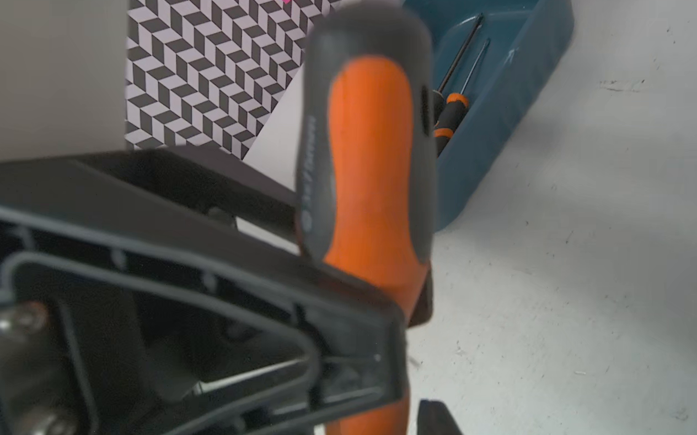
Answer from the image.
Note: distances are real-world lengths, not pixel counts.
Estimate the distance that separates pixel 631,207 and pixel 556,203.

3.9 centimetres

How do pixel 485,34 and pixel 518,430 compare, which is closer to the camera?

Pixel 518,430

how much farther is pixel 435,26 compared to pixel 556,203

14.1 centimetres

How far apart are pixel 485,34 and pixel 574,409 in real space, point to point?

29.2 centimetres

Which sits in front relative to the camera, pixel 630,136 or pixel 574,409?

Pixel 574,409

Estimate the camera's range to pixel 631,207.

21.9 centimetres

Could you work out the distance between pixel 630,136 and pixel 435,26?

22.5 centimetres

